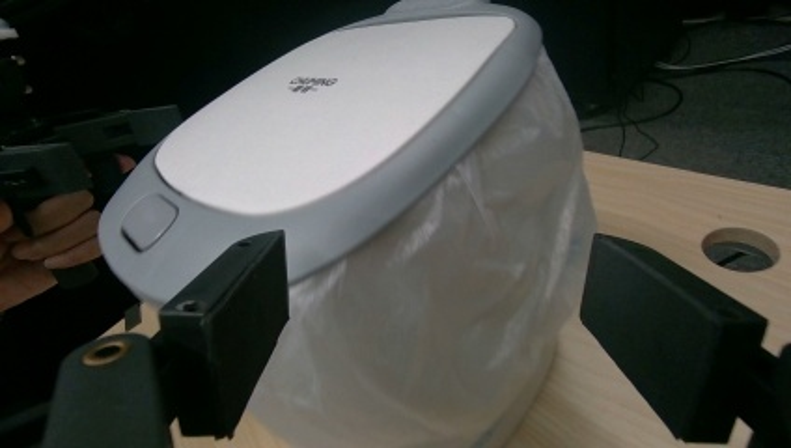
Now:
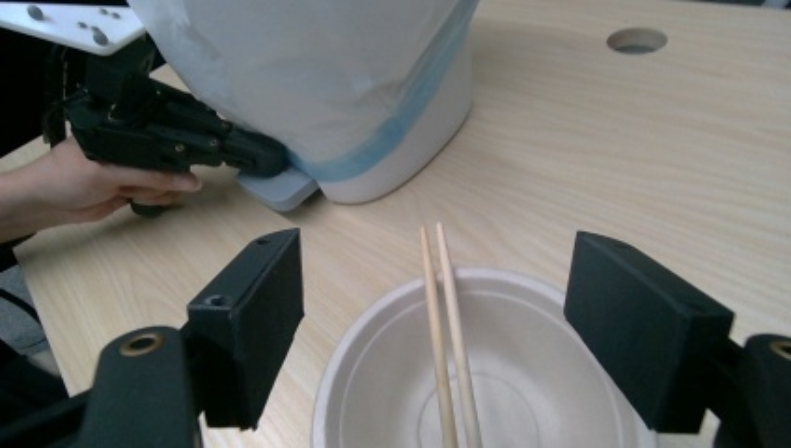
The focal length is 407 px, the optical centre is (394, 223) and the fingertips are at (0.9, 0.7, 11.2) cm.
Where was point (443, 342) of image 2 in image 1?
out of view
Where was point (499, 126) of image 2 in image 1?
[589, 372]
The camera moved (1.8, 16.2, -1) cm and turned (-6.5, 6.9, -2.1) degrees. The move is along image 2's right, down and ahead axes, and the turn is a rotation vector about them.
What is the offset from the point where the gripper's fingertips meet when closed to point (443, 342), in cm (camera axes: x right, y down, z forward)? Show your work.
Same point in image 1: out of view, so can't triangulate
Depth ≈ 18.2 cm
Right of the camera = (x - centre x) × depth / focal length = (443 - 394) × 18.2 / 407 = 2.2 cm
Down from the camera = (y - centre y) × depth / focal length = (342 - 223) × 18.2 / 407 = 5.3 cm
Offset = (right, down, depth) - fingertips = (2.2, 5.3, 18.2) - (0.9, 0.7, 11.2) = (1.3, 4.6, 7.0) cm
Between the fingers? no
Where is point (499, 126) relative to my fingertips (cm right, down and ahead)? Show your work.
Same point in image 1: (589, 372)
Lens distortion: small
Corrected for the turn = (589, 372) rotated by (6.5, -6.9, 2.1) degrees = (522, 321)
Disparity in y = 321 - 126 = 195 px
Pixels from centre = 321 - 223 = 98 px
Depth = (focal length × move down - pixels from centre × move ahead) / disparity = (407 × 16.2 - 98 × (-1)) / 195 = (6593.4 - (-98)) / 195 = 6691.4 / 195 = 34.3 cm
Right of the camera = (x - centre x) × depth / focal length = (499 - 394) × 34.3 / 407 = 8.8 cm
Down from the camera = (y - centre y) × depth / focal length = (126 - 223) × 34.3 / 407 = -8.2 cm
Offset = (right, down, depth) - fingertips = (8.8, -8.2, 34.3) - (0.9, 0.7, 11.2) = (7.9, -8.9, 23.1) cm
Between the fingers? no
